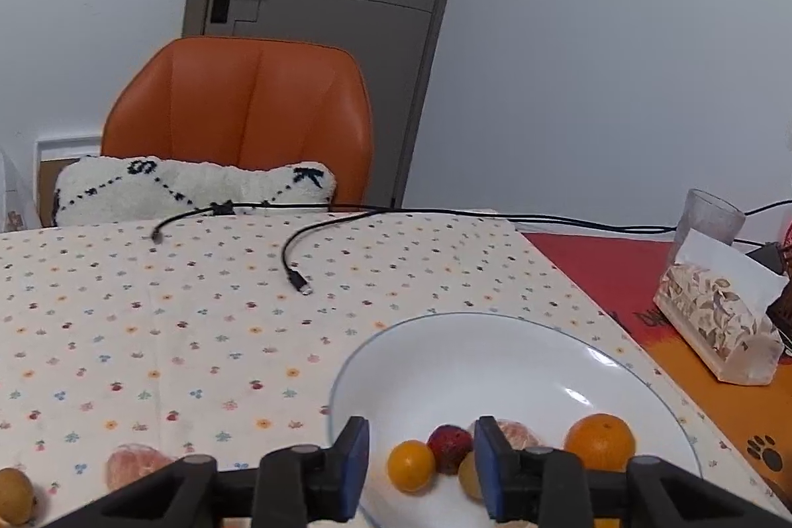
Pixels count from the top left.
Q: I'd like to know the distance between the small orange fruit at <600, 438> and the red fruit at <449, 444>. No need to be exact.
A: Around 8 cm.
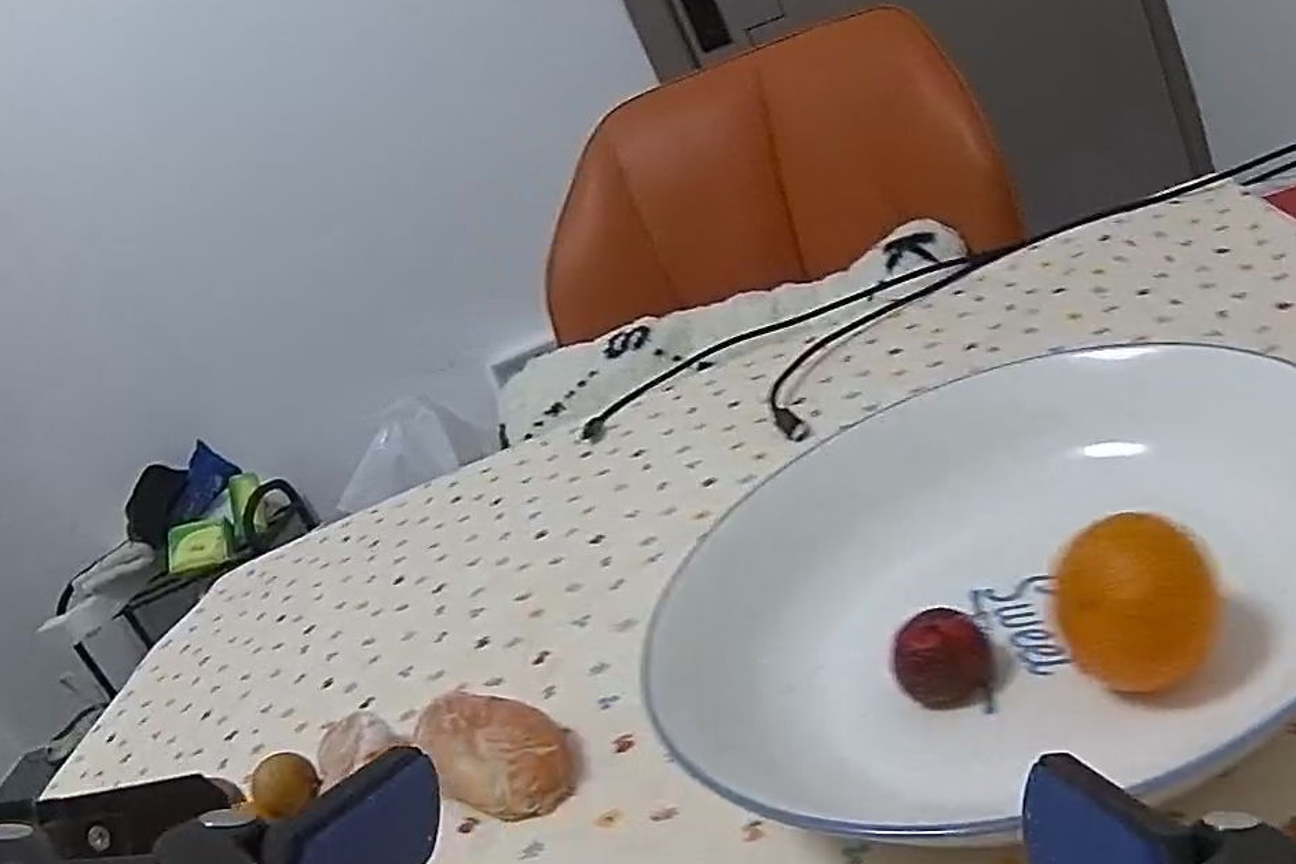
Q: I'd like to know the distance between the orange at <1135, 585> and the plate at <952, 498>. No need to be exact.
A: Around 12 cm.
